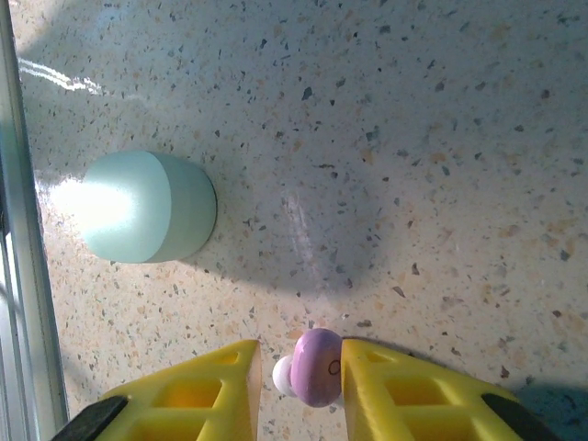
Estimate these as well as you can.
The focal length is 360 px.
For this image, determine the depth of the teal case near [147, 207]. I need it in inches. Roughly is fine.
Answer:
5 in
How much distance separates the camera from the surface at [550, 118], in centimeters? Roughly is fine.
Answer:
8 cm
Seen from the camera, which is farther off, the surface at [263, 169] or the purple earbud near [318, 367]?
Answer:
The surface at [263, 169]
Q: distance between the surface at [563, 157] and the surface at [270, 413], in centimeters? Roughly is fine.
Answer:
11 cm
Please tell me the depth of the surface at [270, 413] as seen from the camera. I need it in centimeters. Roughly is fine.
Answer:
12 cm
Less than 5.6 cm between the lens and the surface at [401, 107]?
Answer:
Nope
